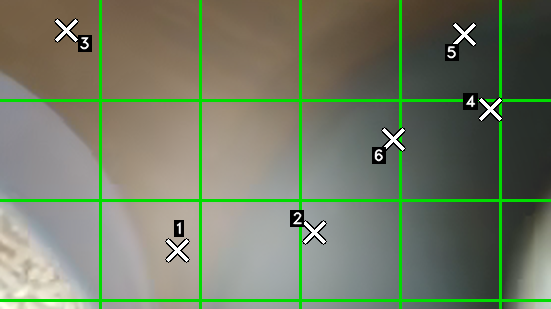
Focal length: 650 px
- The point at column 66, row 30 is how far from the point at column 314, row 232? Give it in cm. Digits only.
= 15.1
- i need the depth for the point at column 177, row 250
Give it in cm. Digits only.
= 30.5
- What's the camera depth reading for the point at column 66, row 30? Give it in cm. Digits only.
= 29.4
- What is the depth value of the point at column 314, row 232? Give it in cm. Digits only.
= 30.9
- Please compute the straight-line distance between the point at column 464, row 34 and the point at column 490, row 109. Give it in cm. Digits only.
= 3.6
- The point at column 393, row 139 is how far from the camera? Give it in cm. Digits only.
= 31.2
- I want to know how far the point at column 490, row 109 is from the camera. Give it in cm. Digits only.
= 31.6
